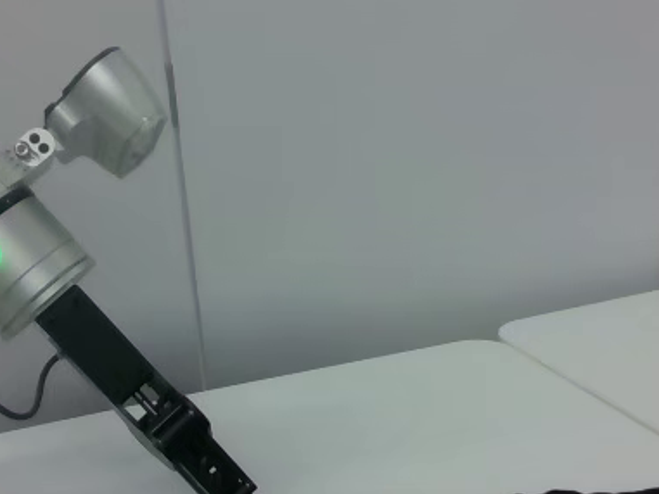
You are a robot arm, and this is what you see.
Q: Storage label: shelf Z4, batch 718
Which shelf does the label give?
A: Shelf Z4
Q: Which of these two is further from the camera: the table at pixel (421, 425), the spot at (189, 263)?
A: The spot at (189, 263).
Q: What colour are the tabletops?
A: White
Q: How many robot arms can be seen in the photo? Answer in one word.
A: One
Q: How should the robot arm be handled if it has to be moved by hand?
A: Make sure it is stopped first, then guide it gently without pulling on its cable.
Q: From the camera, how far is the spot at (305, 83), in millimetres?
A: ~773 mm.
